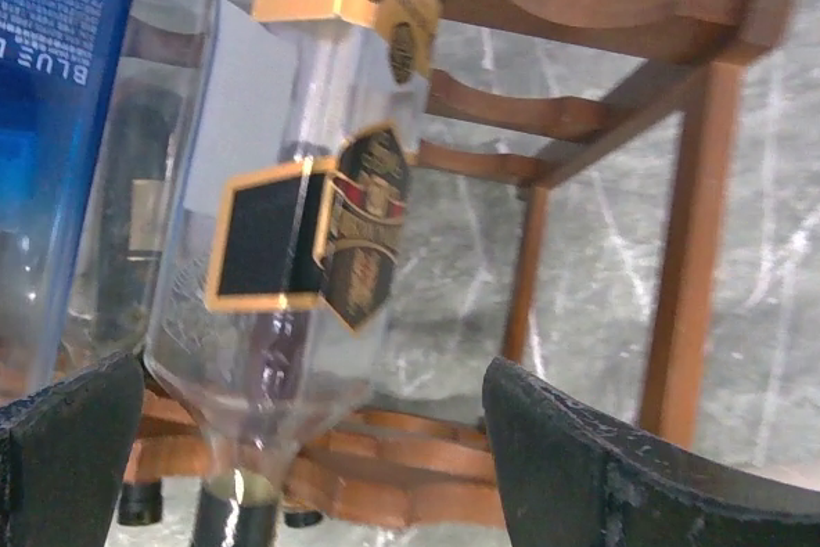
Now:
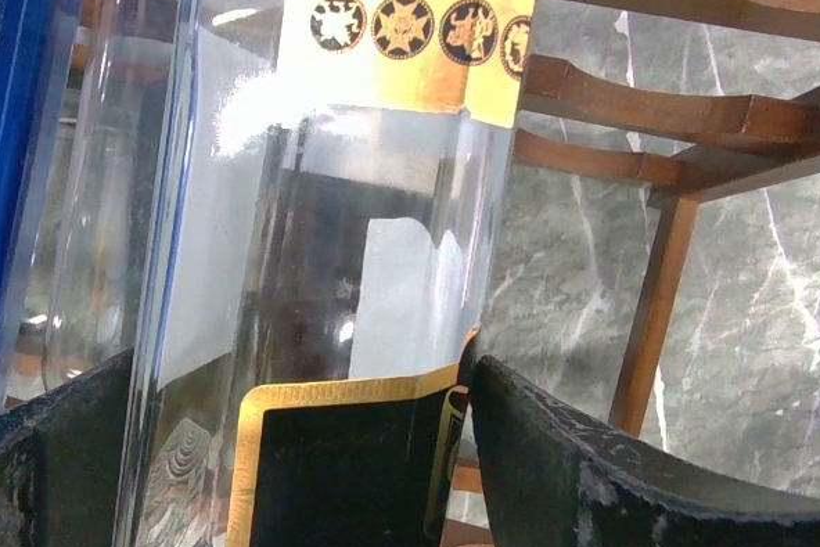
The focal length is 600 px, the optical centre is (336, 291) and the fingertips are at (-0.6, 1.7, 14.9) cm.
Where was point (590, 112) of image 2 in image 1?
[466, 111]
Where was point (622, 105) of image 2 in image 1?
[487, 106]
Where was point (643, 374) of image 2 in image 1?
[519, 329]
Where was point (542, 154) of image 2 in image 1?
[436, 159]
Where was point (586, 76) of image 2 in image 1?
[462, 85]
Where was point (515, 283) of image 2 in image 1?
[419, 262]
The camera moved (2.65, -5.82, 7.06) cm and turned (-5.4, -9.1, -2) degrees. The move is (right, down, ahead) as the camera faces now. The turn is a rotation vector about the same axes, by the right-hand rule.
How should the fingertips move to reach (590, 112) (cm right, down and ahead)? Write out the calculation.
Match in image 1: (466, 111)
Lens distortion: small
Corrected for the turn = (466, 111) rotated by (5.4, 9.1, 2) degrees = (585, 43)
Parallax in y = 43 - 112 = -69 px
Pixels from centre = 43 - 291 = -248 px
Depth = (focal length × move down - pixels from centre × move ahead) / parallax = (600 × (-5.82) - (-248) × 7.06) / (-69) = (-3492 - (-1750.88)) / (-69) = -1741.12 / (-69) = 25.2 cm
Right of the camera ≈ 10.8 cm
Down from the camera ≈ -7.6 cm
Offset = (right, down, depth) - fingertips = (10.8, -7.6, 25.2) - (-0.6, 1.7, 14.9) = (11.4, -9.3, 10.3) cm
Between the fingers? no
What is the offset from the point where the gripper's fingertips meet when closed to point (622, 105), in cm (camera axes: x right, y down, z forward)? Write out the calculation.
Match in image 1: (487, 106)
Lens distortion: small
Corrected for the turn = (487, 106) rotated by (5.4, 9.1, 2) degrees = (609, 37)
Parallax in y = 37 - 105 = -68 px
Pixels from centre = 37 - 291 = -254 px
Depth = (focal length × move down - pixels from centre × move ahead) / parallax = (600 × (-5.82) - (-254) × 7.06) / (-68) = (-3492 - (-1793.24)) / (-68) = -1698.76 / (-68) = 25.0 cm
Right of the camera = (x - centre x) × depth / focal length = (622 - 336) × 25.0 / 600 = 11.9 cm
Down from the camera = (y - centre y) × depth / focal length = (105 - 291) × 25.0 / 600 = -7.8 cm
Offset = (right, down, depth) - fingertips = (11.9, -7.8, 25.0) - (-0.6, 1.7, 14.9) = (12.5, -9.5, 10.1) cm
Between the fingers? no
